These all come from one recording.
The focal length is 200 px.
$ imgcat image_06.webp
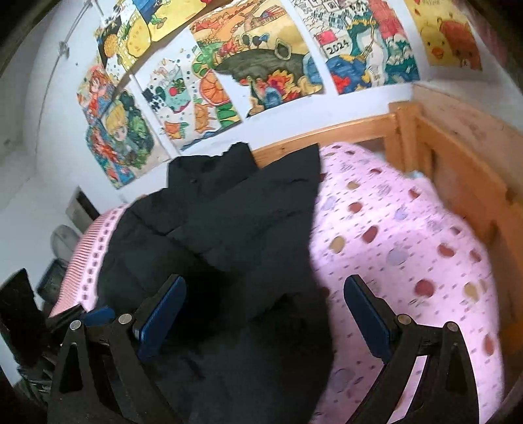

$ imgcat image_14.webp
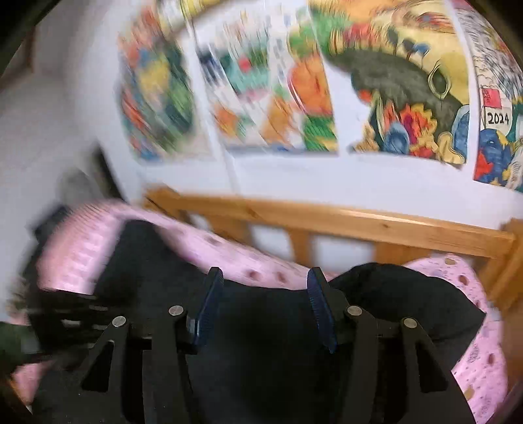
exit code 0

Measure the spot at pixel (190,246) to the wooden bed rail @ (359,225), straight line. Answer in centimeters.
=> 28.8 centimeters.
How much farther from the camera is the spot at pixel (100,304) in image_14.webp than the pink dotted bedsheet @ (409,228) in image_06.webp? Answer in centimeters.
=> 2.9 centimeters.
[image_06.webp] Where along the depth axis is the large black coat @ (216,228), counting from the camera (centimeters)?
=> 28.7 centimeters.
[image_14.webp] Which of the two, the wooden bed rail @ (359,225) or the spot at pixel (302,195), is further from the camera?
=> The spot at pixel (302,195).
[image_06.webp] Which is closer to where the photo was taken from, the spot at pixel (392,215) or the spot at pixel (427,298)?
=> The spot at pixel (427,298).
